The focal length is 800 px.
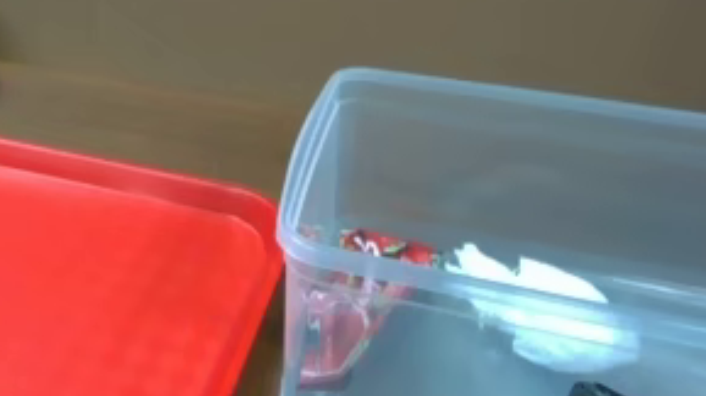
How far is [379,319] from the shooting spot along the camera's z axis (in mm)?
293

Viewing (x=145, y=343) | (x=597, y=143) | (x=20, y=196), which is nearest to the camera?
(x=145, y=343)

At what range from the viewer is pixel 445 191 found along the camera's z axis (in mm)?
448

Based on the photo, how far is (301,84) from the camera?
0.629m

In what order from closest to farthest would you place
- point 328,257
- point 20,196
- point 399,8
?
point 328,257 < point 20,196 < point 399,8

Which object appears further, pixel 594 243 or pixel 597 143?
pixel 594 243

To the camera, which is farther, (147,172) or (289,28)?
(289,28)

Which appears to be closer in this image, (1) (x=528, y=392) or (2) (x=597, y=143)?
(1) (x=528, y=392)

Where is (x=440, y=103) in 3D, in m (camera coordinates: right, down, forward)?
(0.043, -0.049, 0.424)

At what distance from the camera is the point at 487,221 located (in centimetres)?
45.7

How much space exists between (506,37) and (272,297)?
0.932 feet

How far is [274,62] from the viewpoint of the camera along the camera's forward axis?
623 millimetres

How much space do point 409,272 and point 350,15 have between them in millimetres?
358

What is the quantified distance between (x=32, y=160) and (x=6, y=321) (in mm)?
151

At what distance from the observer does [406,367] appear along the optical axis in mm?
303

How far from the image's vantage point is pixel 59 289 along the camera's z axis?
0.390 m

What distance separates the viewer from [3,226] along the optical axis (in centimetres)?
43.1

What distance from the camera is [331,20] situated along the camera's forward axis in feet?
1.974

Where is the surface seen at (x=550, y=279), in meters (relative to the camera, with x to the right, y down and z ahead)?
(0.087, 0.036, 0.393)

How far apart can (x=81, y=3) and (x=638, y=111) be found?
421 mm

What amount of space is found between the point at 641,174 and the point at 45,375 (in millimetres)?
307

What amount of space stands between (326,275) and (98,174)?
0.248m

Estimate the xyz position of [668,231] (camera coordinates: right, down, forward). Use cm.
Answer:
(15.7, 1.5, 45.2)
